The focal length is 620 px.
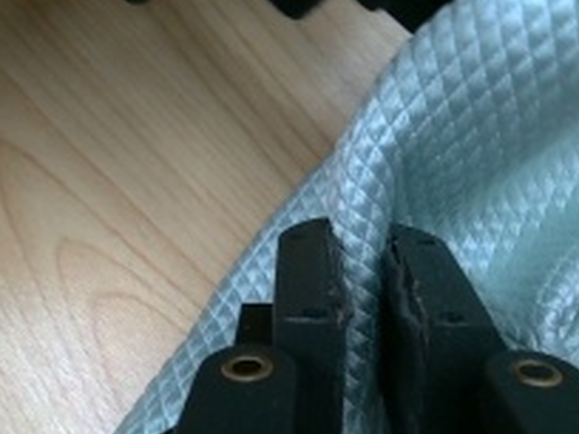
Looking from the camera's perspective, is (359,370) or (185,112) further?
(185,112)

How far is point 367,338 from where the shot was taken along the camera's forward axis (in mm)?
90

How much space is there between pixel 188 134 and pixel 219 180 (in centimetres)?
1.3

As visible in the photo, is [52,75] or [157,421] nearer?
[157,421]

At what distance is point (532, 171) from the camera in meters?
0.101

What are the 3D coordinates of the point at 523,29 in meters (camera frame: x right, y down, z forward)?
(0.030, -0.024, 0.080)

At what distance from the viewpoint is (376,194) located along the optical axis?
0.309 ft

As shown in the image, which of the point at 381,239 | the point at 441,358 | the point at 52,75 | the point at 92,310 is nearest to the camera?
the point at 441,358

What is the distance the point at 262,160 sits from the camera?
0.441 feet

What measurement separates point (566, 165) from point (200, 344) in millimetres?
68

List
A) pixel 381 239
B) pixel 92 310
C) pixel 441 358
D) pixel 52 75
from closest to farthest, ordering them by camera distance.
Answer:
pixel 441 358
pixel 381 239
pixel 92 310
pixel 52 75

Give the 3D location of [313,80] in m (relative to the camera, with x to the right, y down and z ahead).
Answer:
(0.006, -0.030, 0.140)

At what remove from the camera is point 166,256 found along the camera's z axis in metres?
0.129

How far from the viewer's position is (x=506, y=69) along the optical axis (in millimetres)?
83

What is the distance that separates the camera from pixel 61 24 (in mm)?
152

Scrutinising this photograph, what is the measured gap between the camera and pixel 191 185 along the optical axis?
0.439 ft

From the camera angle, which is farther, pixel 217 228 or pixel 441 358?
pixel 217 228

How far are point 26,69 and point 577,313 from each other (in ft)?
0.425

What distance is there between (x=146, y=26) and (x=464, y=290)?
0.344ft

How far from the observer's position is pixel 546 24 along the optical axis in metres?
0.079

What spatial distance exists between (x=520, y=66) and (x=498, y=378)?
4.2 cm

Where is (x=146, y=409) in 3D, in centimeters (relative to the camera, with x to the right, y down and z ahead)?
(-2.3, 3.2, 10.0)

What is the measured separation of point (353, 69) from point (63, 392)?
0.092 meters
